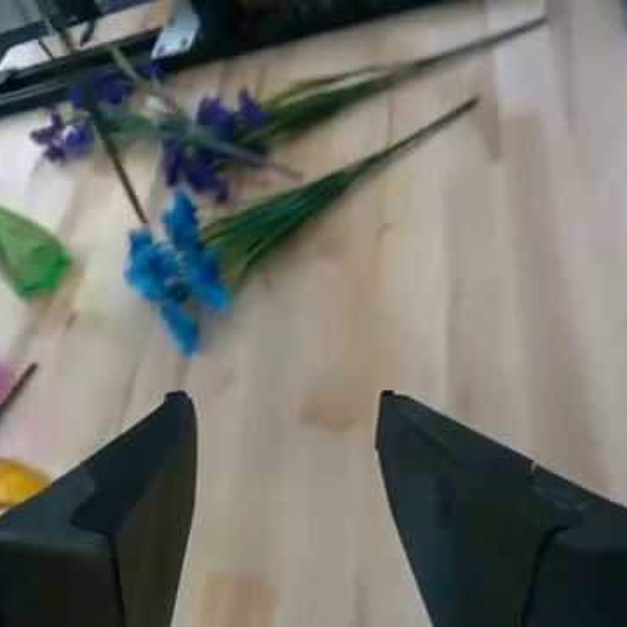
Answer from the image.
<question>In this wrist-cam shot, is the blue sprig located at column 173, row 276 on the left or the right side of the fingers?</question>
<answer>Left.</answer>
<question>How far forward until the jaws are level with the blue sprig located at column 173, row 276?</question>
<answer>31.3 cm.</answer>
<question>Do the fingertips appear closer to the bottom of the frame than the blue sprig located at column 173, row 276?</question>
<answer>Yes.</answer>
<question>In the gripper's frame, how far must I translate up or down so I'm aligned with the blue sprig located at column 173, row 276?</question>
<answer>5.9 cm down.</answer>
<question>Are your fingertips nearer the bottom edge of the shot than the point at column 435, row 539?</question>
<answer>No.</answer>
